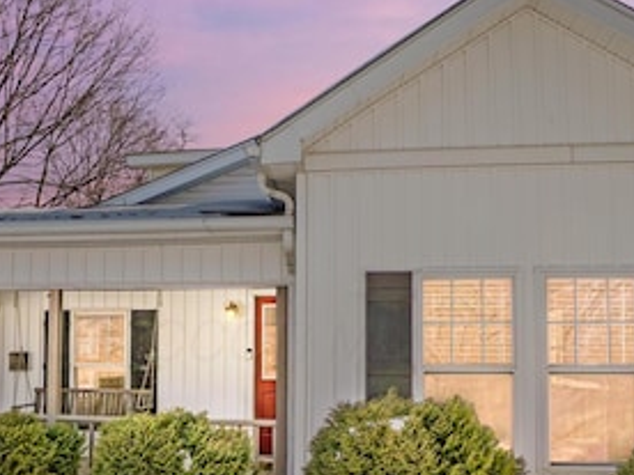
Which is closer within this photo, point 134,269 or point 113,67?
point 134,269

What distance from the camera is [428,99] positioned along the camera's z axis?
19.5ft

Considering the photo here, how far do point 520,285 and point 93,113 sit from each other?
1784 cm

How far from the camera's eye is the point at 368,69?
18.9 feet

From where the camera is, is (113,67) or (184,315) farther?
(113,67)

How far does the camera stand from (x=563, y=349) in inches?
218

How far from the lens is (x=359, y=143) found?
19.4 feet

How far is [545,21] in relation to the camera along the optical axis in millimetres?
5985

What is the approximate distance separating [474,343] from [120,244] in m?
3.51

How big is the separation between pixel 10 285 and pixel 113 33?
15.6m

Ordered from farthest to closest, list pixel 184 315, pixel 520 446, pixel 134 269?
pixel 184 315 → pixel 134 269 → pixel 520 446

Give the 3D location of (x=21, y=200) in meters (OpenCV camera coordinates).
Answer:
(-8.36, -0.96, 19.58)

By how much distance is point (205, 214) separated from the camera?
6467mm

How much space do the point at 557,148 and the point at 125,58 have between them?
17863mm

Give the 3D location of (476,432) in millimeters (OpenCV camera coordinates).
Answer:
(1122, 1384, 4743)

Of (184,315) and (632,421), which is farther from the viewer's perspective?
(184,315)

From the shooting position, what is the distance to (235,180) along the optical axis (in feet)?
32.5

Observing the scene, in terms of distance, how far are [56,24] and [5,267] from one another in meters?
14.9

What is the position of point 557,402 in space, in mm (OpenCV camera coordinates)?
(1917, 1338, 5445)

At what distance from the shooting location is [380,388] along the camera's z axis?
550 cm

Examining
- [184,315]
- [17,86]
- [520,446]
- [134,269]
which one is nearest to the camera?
[520,446]

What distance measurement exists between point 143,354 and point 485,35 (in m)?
6.23

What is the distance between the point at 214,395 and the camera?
9263 millimetres
